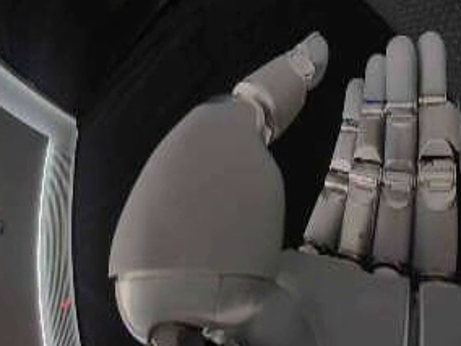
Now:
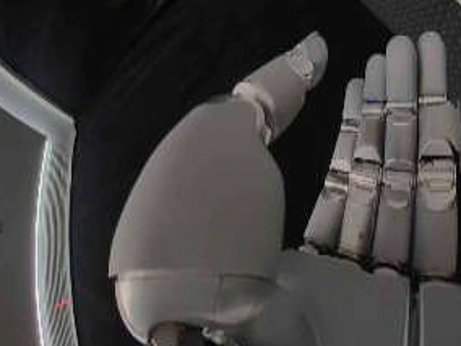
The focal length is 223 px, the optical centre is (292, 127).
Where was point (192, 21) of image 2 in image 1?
[193, 21]
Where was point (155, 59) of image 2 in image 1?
[156, 59]
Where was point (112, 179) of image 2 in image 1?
[114, 179]
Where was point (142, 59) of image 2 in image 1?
[143, 59]
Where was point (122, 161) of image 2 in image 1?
[123, 161]
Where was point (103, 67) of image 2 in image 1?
[104, 67]
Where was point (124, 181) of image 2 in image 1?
[125, 181]
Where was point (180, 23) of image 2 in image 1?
[182, 23]
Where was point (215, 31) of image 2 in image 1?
[216, 31]
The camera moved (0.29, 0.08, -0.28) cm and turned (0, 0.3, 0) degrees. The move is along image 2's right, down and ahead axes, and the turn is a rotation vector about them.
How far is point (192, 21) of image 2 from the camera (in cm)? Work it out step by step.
In image 1: (193, 21)
Lens distortion: too large to triangulate
Depth ≈ 131.1 cm
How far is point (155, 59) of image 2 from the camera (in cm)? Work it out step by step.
In image 1: (156, 59)
Lens distortion: too large to triangulate
Depth ≈ 129.3 cm
